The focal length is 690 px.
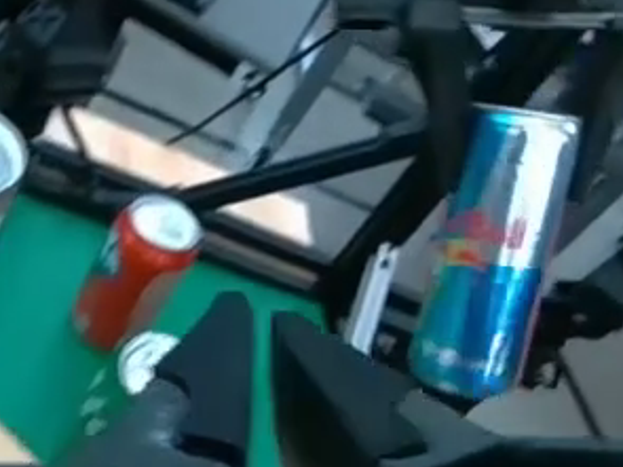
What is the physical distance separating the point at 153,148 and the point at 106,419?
449 mm

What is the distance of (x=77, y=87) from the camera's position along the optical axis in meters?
0.565

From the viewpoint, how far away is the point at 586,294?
0.762m

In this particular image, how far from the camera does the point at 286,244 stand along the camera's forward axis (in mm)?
740

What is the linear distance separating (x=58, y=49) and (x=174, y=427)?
1.742 feet

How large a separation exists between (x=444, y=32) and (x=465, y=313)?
12.5 cm

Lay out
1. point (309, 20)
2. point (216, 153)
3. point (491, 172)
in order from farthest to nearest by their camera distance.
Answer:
1. point (216, 153)
2. point (309, 20)
3. point (491, 172)

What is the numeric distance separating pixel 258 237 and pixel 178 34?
1.269ft

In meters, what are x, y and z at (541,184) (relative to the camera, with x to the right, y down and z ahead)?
(0.098, -0.022, 0.320)

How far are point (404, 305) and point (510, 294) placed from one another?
1.491 feet

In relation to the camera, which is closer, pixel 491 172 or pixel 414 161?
pixel 491 172

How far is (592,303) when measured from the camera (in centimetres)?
75.9

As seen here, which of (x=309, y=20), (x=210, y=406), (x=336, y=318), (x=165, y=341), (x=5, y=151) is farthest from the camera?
(x=309, y=20)

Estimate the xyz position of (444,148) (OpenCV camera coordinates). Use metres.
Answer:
(0.061, -0.040, 0.336)

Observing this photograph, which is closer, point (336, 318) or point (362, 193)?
point (336, 318)

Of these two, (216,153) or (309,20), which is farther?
(216,153)

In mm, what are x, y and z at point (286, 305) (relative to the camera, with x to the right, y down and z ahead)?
(-28, 72, 701)

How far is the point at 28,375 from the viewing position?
475 millimetres

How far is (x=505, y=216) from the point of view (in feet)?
1.049

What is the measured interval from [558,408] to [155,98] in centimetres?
188.4

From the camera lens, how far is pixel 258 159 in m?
2.491

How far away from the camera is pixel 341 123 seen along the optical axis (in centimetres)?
269.1

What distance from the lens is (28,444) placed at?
43.7 cm
